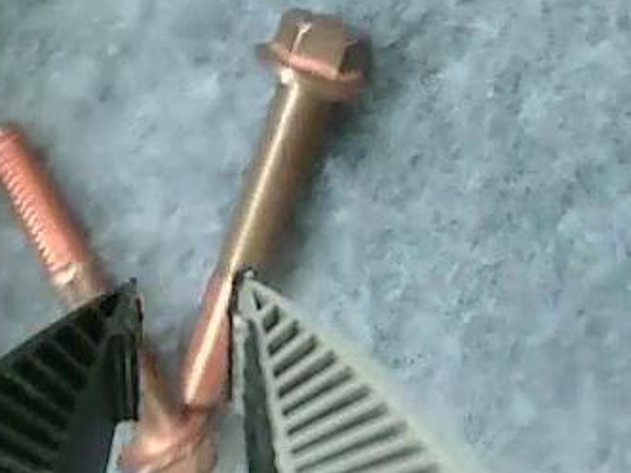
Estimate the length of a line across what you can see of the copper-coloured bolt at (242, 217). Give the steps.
Physical size ≈ 6.3 cm
Edges: (194, 326), (332, 17)
Apparent size = sqrt((332 - 194)^2 + (326 - 17)^2) = 338 px
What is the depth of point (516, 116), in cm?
14.6
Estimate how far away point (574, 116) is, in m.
0.14
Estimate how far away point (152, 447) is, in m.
0.16
